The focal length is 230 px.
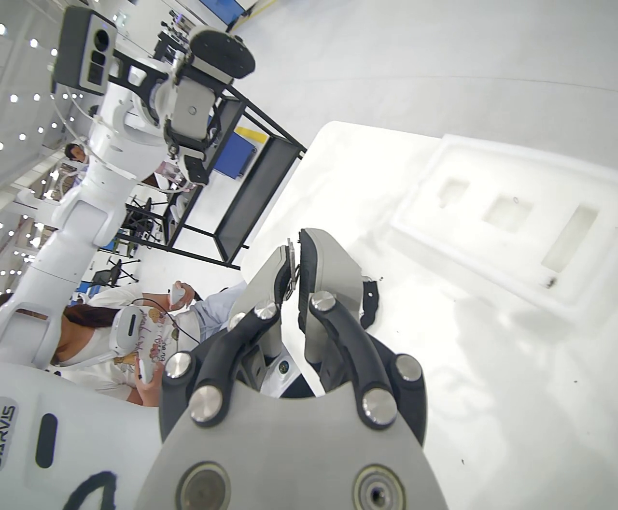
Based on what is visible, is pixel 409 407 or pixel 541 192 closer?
pixel 409 407

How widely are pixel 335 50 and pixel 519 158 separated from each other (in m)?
2.275

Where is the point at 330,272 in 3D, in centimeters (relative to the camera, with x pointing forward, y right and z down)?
(10.0, 1.2, 1.2)

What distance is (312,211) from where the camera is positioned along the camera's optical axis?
0.672 meters

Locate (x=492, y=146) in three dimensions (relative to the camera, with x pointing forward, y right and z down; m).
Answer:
(0.356, 0.308, -0.158)

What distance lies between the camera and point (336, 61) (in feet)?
6.270

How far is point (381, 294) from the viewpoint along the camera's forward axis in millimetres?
465

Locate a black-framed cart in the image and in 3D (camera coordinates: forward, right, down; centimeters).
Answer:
(251, 179), at (145.9, -32.9, -40.1)

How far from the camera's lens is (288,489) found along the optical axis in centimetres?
4.4

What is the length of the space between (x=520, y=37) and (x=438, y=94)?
433 millimetres

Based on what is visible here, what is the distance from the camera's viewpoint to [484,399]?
309mm

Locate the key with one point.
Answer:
[292,263]

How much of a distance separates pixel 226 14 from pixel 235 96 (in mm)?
5421

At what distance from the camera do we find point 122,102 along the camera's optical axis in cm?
30.3

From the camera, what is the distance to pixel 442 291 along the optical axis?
390 millimetres

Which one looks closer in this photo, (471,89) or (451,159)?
(451,159)

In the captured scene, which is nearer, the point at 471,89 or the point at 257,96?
the point at 471,89

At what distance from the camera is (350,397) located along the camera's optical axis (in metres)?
0.061

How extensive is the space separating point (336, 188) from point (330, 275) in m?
0.562
